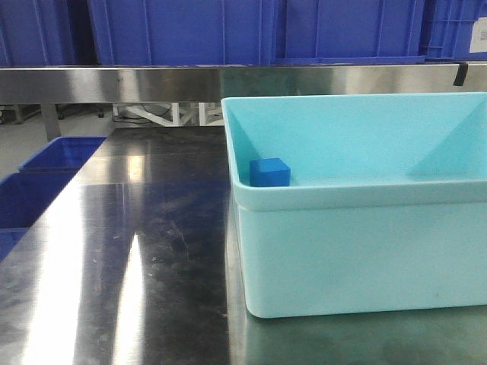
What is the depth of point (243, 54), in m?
0.709
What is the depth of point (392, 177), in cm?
46.1
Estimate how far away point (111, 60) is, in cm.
69.3
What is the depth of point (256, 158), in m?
0.446
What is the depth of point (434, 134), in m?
0.451
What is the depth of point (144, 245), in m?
0.334
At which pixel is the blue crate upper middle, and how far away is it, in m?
(123, 33), 0.680 m
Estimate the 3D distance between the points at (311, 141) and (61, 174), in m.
0.903
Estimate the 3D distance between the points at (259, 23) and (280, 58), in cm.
13.6
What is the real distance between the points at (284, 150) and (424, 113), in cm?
17.1
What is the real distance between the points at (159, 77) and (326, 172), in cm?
34.4
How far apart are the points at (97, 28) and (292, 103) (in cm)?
45.3
